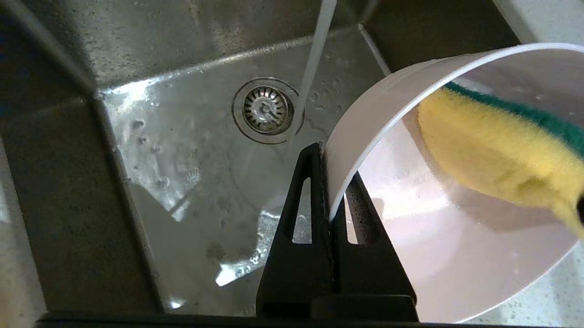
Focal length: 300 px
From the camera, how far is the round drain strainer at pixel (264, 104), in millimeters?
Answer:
Close to 495 millimeters.
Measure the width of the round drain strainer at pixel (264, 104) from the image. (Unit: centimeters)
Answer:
Close to 7.4 centimeters.
